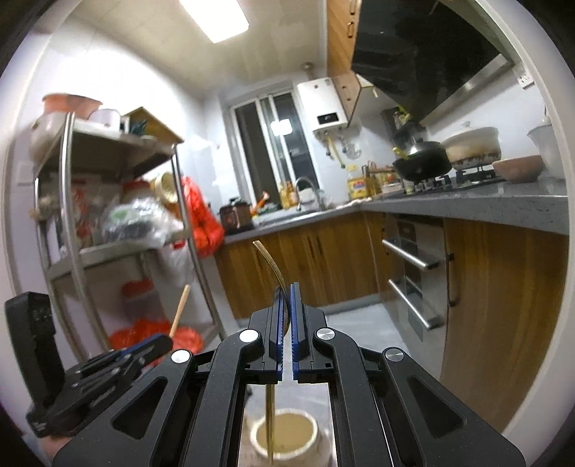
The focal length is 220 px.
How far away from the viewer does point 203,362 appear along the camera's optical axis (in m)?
0.071

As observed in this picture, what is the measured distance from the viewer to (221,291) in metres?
1.729

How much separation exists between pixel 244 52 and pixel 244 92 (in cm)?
59.9

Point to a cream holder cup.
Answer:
[288, 437]

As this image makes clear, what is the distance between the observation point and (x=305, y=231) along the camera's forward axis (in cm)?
159.1

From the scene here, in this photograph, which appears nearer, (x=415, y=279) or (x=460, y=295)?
(x=460, y=295)

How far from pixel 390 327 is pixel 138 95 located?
2.291 m

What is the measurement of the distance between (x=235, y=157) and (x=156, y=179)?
45.17 inches

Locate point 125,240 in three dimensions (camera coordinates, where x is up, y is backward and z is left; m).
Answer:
(-0.007, -0.515, 0.469)

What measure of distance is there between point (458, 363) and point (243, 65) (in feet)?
8.742

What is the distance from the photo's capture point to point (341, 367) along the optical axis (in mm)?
62

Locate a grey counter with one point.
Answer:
[485, 205]

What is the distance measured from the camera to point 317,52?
1.658m

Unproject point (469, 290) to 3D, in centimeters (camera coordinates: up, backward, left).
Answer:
(-11.9, -36.7, -41.0)

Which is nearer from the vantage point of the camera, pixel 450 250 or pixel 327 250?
pixel 450 250

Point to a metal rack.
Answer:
(68, 201)

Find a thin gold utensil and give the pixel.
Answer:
[268, 259]

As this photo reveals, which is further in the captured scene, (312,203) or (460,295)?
(312,203)

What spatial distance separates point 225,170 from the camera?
2061mm

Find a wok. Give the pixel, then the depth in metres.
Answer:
(421, 163), 0.839 metres

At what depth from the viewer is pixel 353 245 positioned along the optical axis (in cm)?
155.5

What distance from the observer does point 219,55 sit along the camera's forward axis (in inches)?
57.23

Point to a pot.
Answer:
(473, 146)
